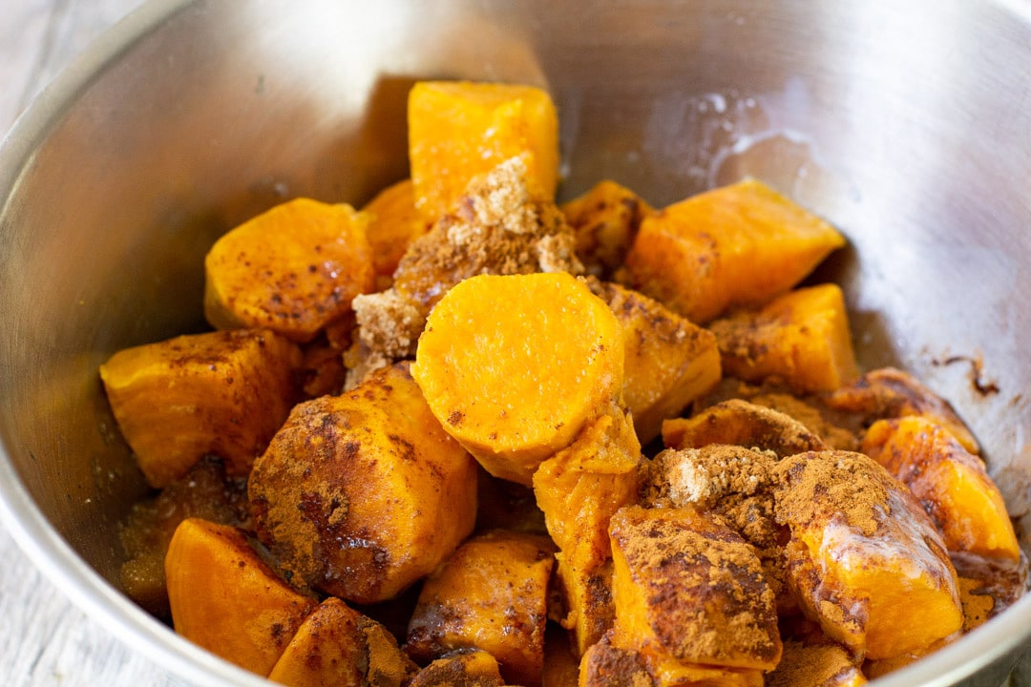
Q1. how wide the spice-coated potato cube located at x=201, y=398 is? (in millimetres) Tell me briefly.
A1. Close to 39 millimetres.

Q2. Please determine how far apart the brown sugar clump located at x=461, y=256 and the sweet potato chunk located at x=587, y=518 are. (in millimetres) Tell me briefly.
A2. Just about 65 millimetres.

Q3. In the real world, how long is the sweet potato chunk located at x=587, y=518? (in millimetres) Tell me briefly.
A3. Somewhere around 43 millimetres.

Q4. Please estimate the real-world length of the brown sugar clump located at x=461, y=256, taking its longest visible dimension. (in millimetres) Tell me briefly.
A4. Approximately 53 millimetres.

